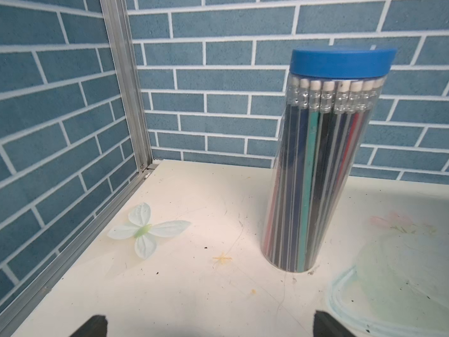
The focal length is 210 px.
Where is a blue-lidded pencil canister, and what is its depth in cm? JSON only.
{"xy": [336, 79], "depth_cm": 14.1}
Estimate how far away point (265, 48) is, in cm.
36.7
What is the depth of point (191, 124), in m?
0.476
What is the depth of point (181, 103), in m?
0.457
